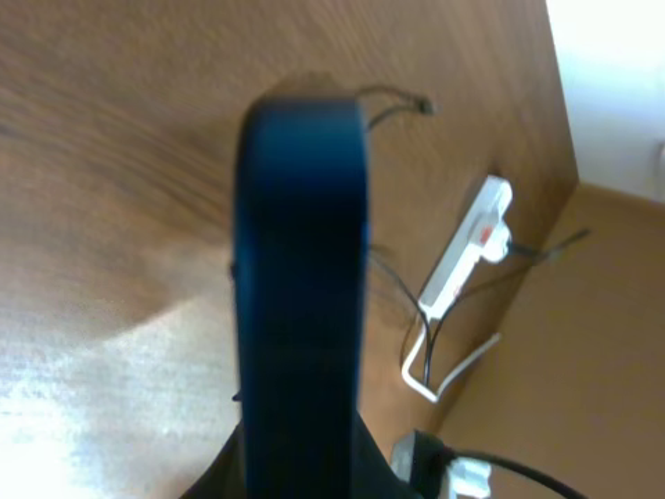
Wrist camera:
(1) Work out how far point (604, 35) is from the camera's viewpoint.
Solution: Close to 55.7 cm.
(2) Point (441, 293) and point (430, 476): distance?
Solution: roughly 33.0 cm
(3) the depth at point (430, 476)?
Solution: Point (430, 476) sits about 30.5 cm away.
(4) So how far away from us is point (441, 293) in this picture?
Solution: 61.1 cm or so.
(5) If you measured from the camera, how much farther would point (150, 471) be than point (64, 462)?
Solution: Around 6.6 cm deeper.
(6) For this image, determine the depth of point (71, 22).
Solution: 21.6 cm from the camera.
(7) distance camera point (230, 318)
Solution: Depth: 37.5 cm.
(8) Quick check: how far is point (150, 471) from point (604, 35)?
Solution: They're about 68.7 cm apart.
